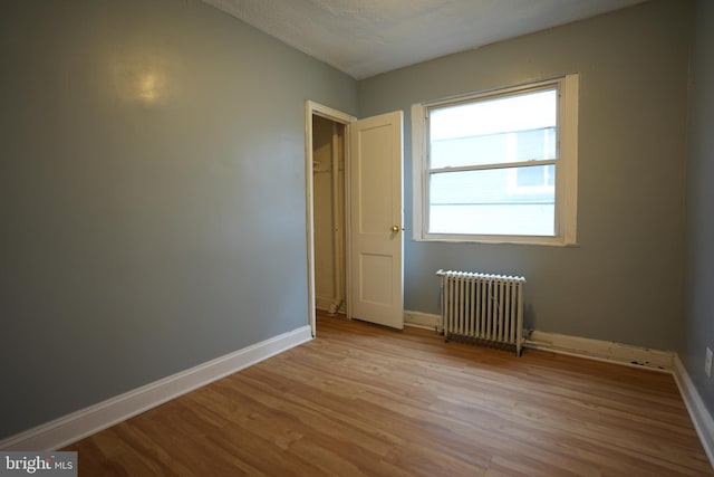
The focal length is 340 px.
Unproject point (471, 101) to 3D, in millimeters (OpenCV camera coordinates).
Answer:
(1062, -1274, 3168)

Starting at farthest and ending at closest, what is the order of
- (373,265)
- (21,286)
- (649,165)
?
(373,265), (649,165), (21,286)

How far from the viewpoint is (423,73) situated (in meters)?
3.36

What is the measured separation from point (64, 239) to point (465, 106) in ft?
10.5

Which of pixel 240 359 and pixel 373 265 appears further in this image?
pixel 373 265

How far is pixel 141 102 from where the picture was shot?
6.64 feet

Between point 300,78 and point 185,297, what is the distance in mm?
2085

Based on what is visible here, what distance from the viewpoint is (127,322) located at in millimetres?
1995

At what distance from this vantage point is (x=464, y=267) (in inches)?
128

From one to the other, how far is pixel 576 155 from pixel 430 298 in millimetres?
1791

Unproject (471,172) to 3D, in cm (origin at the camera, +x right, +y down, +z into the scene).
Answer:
(108, -62, 321)

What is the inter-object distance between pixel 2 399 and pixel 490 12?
3.67 metres

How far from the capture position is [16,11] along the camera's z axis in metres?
1.59

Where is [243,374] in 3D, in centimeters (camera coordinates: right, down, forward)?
(-83, 100, 250)

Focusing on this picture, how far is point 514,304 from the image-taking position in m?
2.82

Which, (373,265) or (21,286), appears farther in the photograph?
(373,265)

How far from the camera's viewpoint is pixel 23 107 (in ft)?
5.32

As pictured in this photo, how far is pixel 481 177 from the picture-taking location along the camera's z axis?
3154 millimetres

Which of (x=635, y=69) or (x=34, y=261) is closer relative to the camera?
(x=34, y=261)

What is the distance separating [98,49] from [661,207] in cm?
369

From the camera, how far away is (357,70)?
3.54 metres

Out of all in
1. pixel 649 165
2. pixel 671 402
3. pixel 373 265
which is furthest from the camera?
pixel 373 265

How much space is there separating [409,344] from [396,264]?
0.76 metres
